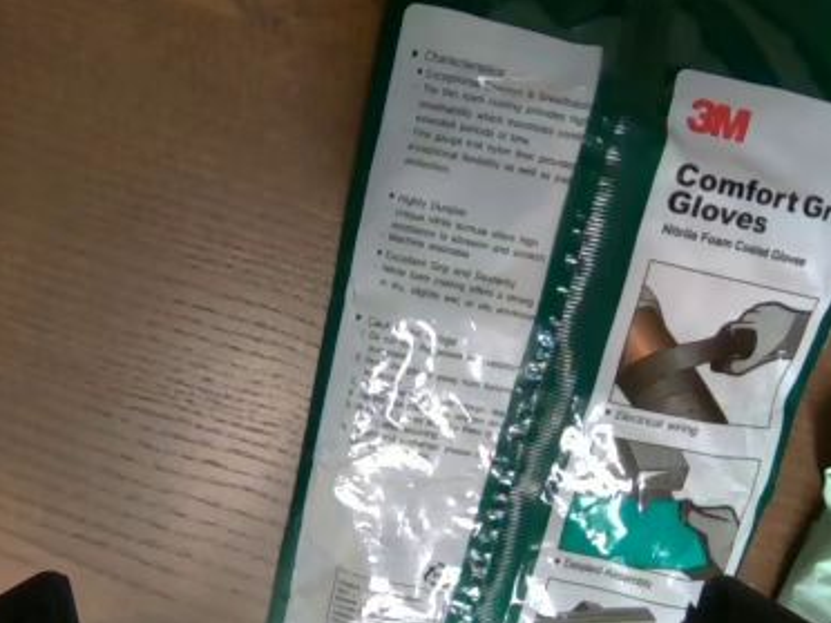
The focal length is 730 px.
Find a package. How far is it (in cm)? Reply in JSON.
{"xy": [646, 112], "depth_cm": 17.8}
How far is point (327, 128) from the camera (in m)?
0.196
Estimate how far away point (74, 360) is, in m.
0.217
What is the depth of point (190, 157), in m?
0.200
